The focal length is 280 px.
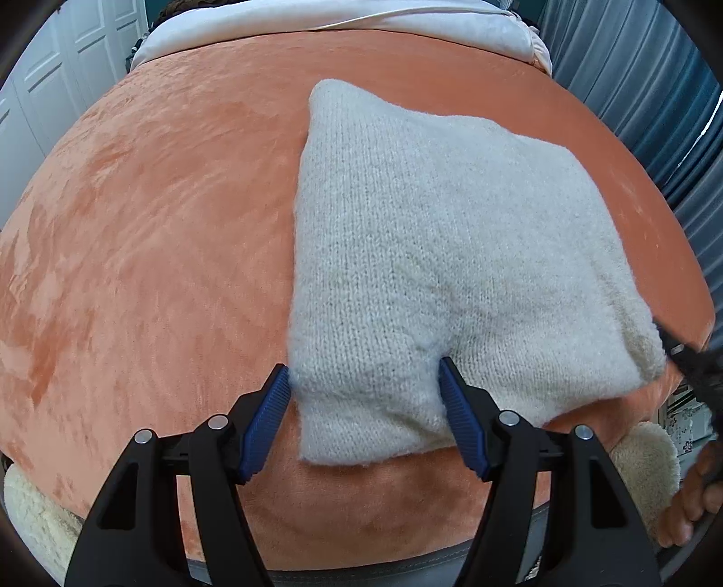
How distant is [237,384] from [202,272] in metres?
0.079

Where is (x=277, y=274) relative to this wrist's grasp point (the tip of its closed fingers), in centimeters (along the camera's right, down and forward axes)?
(-5.2, -4.7, 3.9)

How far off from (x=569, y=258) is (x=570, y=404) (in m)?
0.094

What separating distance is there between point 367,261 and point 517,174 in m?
0.145

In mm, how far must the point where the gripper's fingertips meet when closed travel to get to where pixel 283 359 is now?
47

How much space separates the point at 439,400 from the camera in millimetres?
109

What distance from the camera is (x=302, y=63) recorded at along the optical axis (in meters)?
0.360

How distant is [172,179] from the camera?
199 mm

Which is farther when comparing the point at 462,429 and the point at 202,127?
the point at 202,127

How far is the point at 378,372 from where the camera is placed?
10.1 centimetres

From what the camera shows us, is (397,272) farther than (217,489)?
Yes

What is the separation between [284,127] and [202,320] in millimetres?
212

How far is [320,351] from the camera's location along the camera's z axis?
4.16 inches

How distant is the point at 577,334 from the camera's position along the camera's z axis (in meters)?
0.126

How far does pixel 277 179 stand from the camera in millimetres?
208

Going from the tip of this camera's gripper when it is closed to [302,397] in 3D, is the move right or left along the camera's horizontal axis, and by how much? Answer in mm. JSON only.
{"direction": "left", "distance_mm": 24}

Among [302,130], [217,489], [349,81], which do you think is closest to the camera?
[217,489]

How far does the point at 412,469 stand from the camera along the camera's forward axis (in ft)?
0.431

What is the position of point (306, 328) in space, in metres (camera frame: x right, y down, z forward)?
(-0.022, 0.014, 0.112)

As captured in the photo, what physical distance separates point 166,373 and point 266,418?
0.324 ft

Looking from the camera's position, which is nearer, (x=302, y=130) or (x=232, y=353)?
(x=232, y=353)

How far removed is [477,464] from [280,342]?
12.0 cm

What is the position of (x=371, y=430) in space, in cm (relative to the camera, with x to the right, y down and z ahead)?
(0.5, 5.7, 10.7)

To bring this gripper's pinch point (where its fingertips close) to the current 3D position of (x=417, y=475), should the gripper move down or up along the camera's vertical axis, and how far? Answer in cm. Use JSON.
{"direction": "down", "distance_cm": 6.6}

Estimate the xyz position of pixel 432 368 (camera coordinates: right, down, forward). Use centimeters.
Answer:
(3.0, 3.1, 11.1)

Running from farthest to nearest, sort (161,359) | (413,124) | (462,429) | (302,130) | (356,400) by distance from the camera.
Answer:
(302,130) > (413,124) > (161,359) > (356,400) > (462,429)

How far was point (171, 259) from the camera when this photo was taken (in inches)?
6.50
